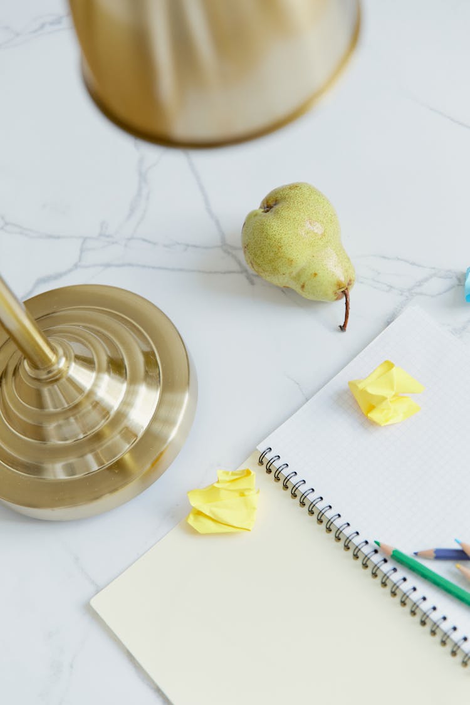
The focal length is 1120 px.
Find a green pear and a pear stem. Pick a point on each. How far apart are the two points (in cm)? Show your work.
Green pear: pixel (299, 244), depth ≈ 73.1 cm
Pear stem: pixel (346, 310), depth ≈ 75.2 cm
Difference across the image ≈ 5.3 cm
Depth difference = 75.2 - 73.1 = 2.1 cm
Total distance = √(difference across the image² + depth difference²) = √(5.3² + 2.1²) = 5.7 cm
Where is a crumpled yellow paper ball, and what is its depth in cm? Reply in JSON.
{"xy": [386, 394], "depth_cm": 71.6}
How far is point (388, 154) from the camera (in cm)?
82.6
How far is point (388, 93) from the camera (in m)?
0.854
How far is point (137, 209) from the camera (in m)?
0.831
